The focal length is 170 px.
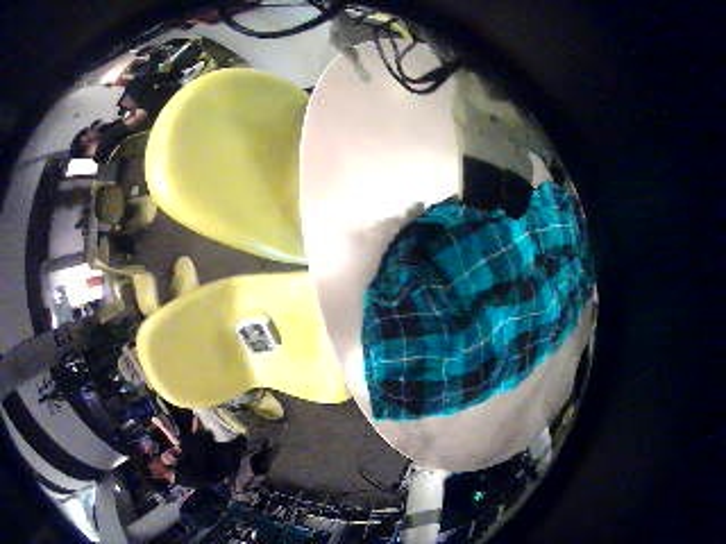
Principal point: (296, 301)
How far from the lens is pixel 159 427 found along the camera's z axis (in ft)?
3.328

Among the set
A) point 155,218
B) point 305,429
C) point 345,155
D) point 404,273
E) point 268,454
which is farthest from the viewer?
point 155,218

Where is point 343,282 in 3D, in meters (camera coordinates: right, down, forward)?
(0.048, -0.019, 0.165)

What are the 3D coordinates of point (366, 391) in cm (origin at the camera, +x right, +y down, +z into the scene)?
(8.6, 10.9, 18.2)

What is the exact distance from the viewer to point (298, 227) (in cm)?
35.2

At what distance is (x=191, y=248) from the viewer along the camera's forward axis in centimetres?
139.1

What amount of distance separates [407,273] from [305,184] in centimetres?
13.1

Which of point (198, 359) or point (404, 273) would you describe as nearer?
point (404, 273)

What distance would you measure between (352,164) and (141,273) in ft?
4.989

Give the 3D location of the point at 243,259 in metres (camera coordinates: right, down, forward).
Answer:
(-0.372, -0.307, 1.185)

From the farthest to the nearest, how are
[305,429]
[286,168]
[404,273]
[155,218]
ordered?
1. [155,218]
2. [305,429]
3. [286,168]
4. [404,273]

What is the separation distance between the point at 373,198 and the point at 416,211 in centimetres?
4.1

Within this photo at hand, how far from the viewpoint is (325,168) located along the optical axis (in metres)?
0.141

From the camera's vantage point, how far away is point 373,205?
0.440ft

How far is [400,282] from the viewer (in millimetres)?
112

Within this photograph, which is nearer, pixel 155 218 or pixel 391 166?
pixel 391 166

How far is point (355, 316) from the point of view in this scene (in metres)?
0.168

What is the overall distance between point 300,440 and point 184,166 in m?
2.059

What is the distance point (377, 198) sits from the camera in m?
0.131

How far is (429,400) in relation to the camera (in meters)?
0.115

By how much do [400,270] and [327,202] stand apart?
9.5 centimetres

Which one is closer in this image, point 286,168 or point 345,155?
point 345,155

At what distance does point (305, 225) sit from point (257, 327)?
19.74 inches
